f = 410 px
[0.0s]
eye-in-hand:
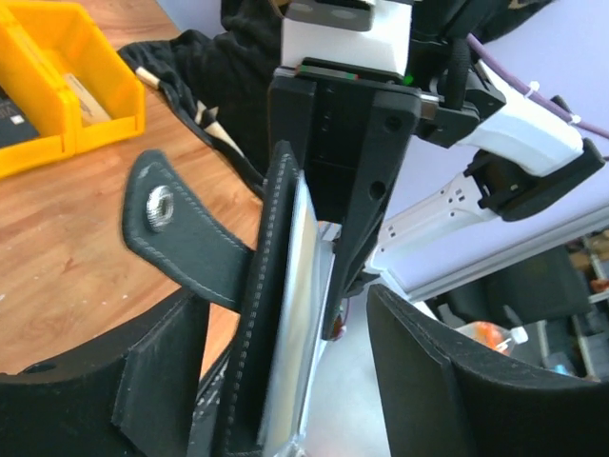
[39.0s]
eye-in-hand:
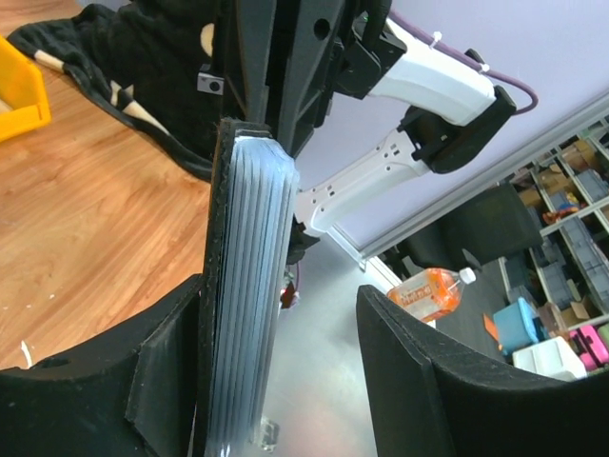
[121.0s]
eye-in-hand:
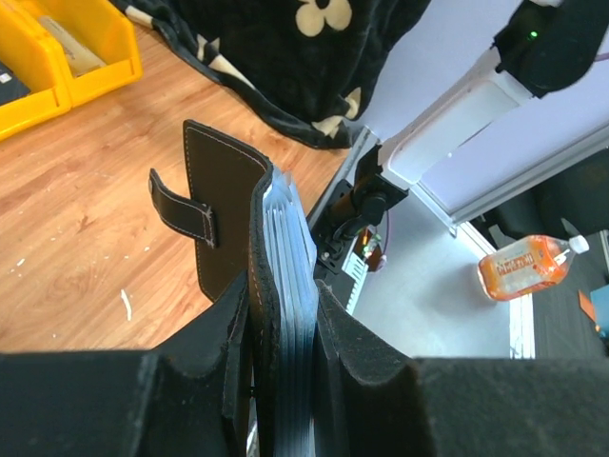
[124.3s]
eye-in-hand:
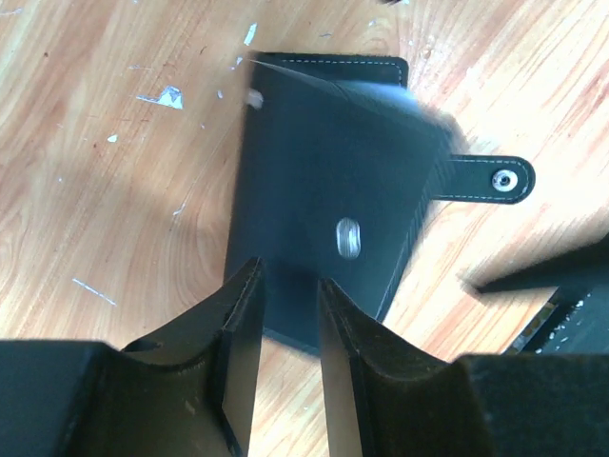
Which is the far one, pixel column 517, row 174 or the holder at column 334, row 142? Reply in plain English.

Pixel column 517, row 174 is more distant.

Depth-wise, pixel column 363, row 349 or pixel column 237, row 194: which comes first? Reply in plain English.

That's pixel column 363, row 349.

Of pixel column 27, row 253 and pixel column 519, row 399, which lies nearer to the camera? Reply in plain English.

Looks like pixel column 519, row 399.

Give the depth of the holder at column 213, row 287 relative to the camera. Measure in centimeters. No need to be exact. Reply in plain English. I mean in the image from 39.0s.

10 cm from the camera.

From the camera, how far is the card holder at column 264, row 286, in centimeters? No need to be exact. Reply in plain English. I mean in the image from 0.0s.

About 11 cm.

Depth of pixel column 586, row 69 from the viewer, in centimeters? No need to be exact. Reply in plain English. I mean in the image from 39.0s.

The camera is 72 cm from pixel column 586, row 69.

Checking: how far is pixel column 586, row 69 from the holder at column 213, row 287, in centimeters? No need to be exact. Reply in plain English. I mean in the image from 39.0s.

85 cm or so.

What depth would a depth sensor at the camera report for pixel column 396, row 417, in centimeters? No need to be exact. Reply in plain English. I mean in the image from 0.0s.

Its depth is about 10 cm.

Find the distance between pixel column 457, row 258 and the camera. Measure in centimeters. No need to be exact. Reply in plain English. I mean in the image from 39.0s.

Looks like 251 cm.

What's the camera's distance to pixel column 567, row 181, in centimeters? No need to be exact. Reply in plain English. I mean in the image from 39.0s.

It's 536 cm away.

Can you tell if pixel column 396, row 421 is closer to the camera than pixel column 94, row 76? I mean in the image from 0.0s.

Yes

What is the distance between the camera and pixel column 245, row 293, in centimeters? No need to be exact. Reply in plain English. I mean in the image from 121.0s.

Close to 13 cm.

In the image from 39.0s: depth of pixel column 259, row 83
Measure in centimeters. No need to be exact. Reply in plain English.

Estimated at 18 cm.

